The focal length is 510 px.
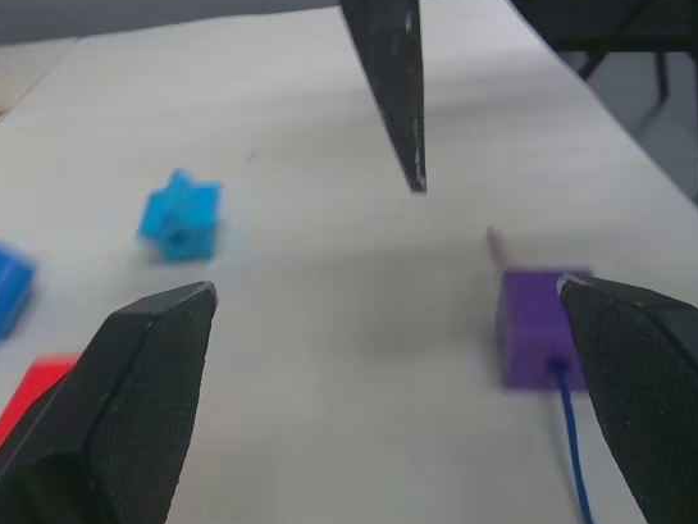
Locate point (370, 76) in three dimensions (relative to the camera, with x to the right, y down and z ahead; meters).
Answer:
(0.005, -0.039, 0.105)

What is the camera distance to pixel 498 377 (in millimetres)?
166

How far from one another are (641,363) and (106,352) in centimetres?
7.7

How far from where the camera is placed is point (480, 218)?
8.84 inches

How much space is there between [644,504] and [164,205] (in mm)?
190

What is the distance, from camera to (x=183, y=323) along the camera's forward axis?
8.4cm

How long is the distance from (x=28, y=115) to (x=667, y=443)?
17.10 inches

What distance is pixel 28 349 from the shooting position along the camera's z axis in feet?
0.637

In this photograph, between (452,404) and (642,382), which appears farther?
(452,404)

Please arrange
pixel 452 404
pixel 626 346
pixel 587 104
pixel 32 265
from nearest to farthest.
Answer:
pixel 626 346 < pixel 452 404 < pixel 32 265 < pixel 587 104

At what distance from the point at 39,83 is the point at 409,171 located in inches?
17.13

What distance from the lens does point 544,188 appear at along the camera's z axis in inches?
9.31

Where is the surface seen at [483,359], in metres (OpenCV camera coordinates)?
(0.045, 0.033, 0.171)

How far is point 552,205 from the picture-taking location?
8.91 inches

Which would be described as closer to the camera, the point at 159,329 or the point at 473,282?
the point at 159,329

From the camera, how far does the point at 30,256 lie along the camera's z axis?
0.236m

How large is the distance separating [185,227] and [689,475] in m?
0.187

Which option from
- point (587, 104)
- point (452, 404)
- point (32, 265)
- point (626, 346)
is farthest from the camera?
point (587, 104)

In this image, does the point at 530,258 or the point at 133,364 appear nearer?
the point at 133,364

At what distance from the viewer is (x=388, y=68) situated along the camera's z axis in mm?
103

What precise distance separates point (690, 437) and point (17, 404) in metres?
0.152

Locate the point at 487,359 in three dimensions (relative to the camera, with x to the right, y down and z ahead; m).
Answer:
(0.046, 0.033, 0.171)

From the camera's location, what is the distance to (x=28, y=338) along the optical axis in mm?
198
